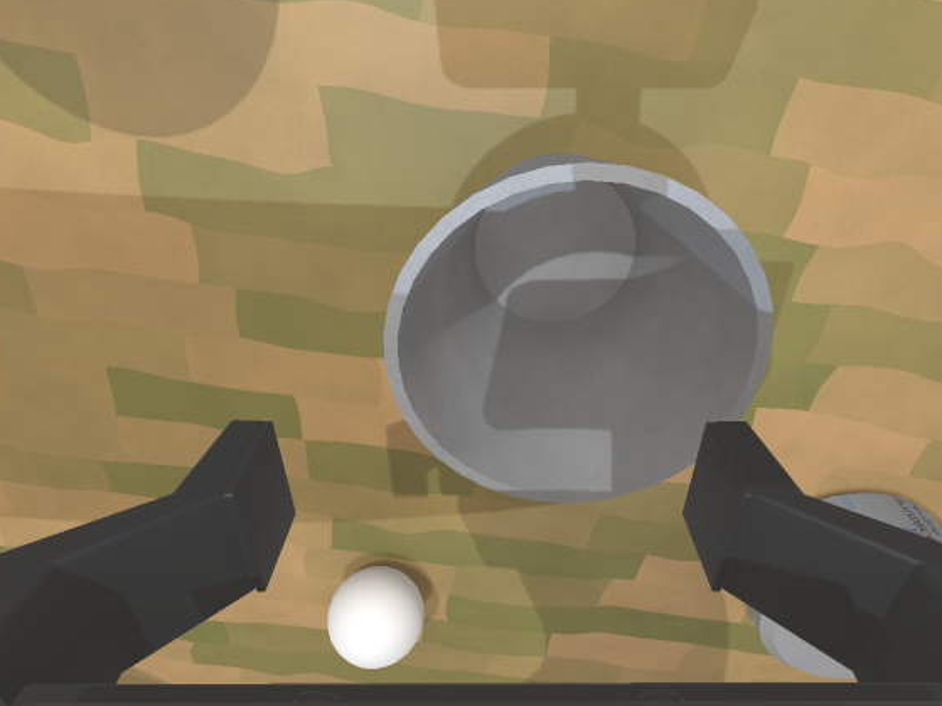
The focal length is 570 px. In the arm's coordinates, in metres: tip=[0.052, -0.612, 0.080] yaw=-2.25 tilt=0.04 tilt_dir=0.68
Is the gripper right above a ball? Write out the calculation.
Ball: at (374, 617)
Where the gripper would land: (500, 277)
Offset right in the image ≈ -0.050 m
Offset up in the image ≈ -0.140 m
Image right, in the arm's axes = (cos(yaw), sin(yaw)) = (cos(-2.25), sin(-2.25)) = (-0.628, -0.778)
Image up, in the arm's axes = (-sin(yaw), cos(yaw)) = (0.778, -0.628)
Move = offset right · image right + offset up · image up = -0.050 · (-0.628, -0.778) + (-0.140) · (0.778, -0.628) = (-0.078, 0.127) m
New position = tip + move = (0.052, -0.612) + (-0.078, 0.127) = (-0.026, -0.485) m
Length of the move = √((-0.078)² + 0.127²) = 0.149 m
Lined up (within 0.02 m)? 0.149 ≥ 0.02, so no
